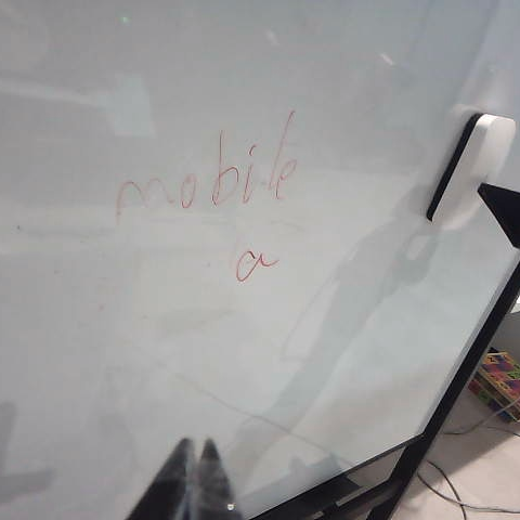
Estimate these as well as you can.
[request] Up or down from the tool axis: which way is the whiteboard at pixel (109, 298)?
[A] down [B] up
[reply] [A]
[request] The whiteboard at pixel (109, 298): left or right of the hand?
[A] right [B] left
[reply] [B]
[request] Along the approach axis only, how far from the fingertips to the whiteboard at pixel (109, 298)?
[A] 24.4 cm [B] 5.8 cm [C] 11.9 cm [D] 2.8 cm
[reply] [A]
